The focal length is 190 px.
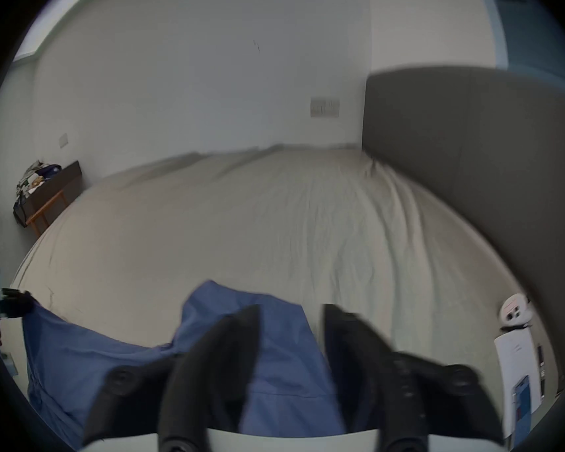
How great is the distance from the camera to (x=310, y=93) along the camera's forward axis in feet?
2.938

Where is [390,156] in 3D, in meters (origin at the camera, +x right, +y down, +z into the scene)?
(0.507, -0.330, 0.752)

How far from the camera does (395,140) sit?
685 mm

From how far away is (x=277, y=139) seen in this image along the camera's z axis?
105.9cm

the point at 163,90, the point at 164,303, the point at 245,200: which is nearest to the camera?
the point at 164,303

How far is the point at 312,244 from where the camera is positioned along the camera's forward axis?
1.203ft

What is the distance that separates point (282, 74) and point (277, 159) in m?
0.534

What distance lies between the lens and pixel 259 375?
0.176 m

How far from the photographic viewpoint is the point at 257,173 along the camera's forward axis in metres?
0.701

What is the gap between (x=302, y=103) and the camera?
36.77 inches

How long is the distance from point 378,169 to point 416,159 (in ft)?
0.606

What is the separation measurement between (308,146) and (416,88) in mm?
710

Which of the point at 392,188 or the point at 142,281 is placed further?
the point at 392,188

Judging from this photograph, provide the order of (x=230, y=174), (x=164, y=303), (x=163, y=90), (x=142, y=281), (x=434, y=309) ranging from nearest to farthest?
1. (x=434, y=309)
2. (x=164, y=303)
3. (x=142, y=281)
4. (x=230, y=174)
5. (x=163, y=90)

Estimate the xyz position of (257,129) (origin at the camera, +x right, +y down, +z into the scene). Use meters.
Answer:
(-0.152, -0.571, 1.014)

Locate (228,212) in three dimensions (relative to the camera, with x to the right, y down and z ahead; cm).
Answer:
(-14.2, -3.6, 48.1)

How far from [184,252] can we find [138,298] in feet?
0.450

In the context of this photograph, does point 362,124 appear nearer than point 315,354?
No

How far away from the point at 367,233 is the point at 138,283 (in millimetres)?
490

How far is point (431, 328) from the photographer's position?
192 millimetres

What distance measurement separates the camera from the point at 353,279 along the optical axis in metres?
0.289
